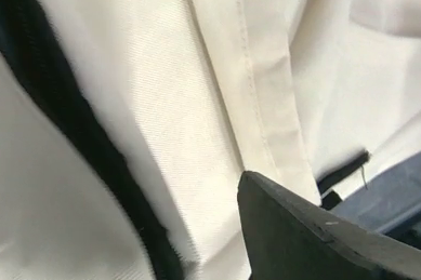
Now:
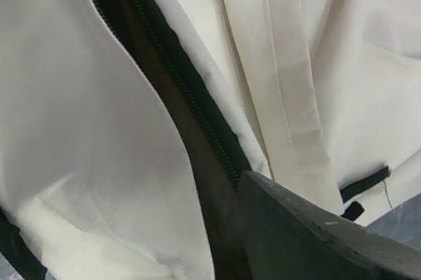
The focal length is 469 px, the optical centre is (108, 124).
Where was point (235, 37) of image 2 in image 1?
[202, 28]
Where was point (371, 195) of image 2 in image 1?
[348, 180]
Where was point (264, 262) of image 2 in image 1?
on the gripper
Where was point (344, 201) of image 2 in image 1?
[321, 193]
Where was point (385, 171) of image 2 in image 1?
[364, 157]
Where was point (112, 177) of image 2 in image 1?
[55, 259]
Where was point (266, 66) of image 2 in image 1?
[239, 61]
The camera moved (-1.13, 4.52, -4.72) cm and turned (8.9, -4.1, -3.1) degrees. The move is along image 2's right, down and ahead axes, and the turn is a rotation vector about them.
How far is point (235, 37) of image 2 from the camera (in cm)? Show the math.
In image 1: (202, 28)
Lens distortion: small
Corrected for the turn = (202, 28) rotated by (-8.9, 4.1, 3.1) degrees = (239, 107)
Parallax in y = 107 - 37 = 70 px
Pixels from centre = 107 - 124 = -17 px
Depth = (focal length * move down - pixels from centre * move ahead) / parallax = (469 * 4.52 - (-17) * (-4.72)) / 70 = (2119.88 - 80.24) / 70 = 2039.64 / 70 = 29.1 cm
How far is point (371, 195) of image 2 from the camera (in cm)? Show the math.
In image 1: (348, 180)
Lens distortion: small
Corrected for the turn = (348, 180) rotated by (-8.9, 4.1, 3.1) degrees = (396, 275)
Parallax in y = 275 - 195 = 80 px
Pixels from centre = 275 - 124 = 151 px
Depth = (focal length * move down - pixels from centre * move ahead) / parallax = (469 * 4.52 - 151 * (-4.72)) / 80 = (2119.88 - (-712.72)) / 80 = 2832.6 / 80 = 35.4 cm
